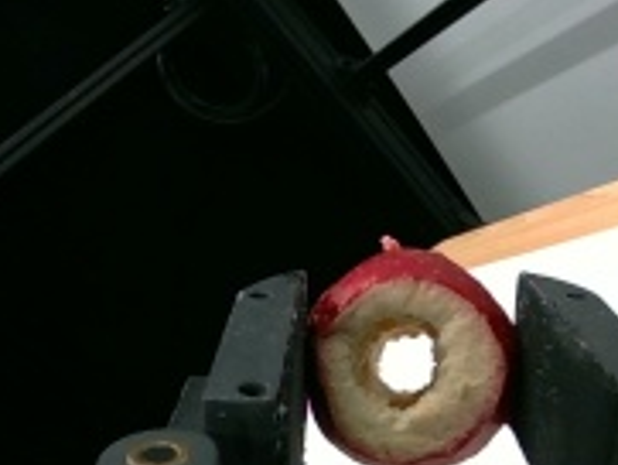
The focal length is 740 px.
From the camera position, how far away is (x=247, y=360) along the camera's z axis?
7.8 centimetres

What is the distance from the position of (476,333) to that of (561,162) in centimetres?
179.6

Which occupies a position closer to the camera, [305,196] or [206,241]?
[206,241]

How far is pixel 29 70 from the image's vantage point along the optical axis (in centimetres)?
142.6

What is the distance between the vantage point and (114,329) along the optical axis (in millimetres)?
1417

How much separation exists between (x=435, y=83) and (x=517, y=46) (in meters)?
0.23

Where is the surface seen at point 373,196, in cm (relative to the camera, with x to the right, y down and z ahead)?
(15.4, -8.1, 174.2)

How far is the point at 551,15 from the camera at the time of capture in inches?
63.28

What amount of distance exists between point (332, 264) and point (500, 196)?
0.53m

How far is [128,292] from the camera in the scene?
144.4 cm

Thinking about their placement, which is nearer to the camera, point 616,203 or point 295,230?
point 616,203

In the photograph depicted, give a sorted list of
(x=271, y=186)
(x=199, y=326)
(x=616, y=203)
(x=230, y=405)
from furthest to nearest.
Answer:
(x=271, y=186)
(x=199, y=326)
(x=616, y=203)
(x=230, y=405)

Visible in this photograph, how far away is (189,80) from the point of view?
161.7cm

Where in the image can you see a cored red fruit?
(411, 360)

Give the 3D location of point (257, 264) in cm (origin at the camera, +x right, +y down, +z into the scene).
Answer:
(-10.7, 7.2, 160.5)

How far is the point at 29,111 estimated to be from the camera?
55.46 inches

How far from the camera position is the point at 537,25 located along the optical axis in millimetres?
1635

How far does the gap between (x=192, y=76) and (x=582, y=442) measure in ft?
5.27
